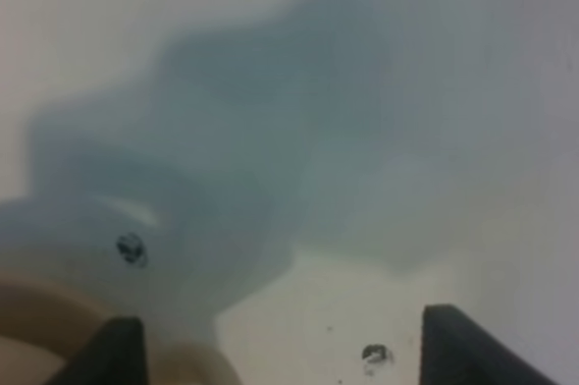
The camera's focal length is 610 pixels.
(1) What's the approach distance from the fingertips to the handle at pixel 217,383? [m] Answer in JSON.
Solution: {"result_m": 0.030}
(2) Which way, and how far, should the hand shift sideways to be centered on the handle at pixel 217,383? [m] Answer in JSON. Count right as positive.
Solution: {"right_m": -0.014}
